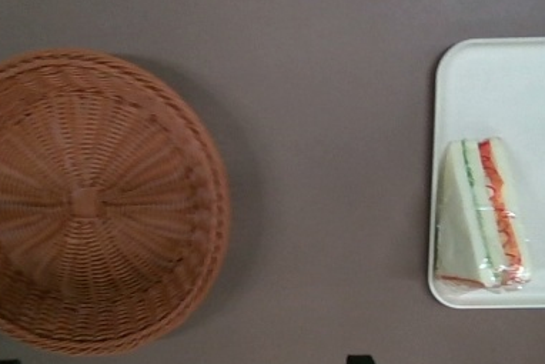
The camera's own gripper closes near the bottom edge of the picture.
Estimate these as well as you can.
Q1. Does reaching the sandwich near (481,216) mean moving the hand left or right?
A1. right

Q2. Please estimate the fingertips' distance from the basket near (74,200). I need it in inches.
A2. 17 inches

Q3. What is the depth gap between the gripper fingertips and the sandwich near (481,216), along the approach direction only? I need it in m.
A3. 0.32 meters

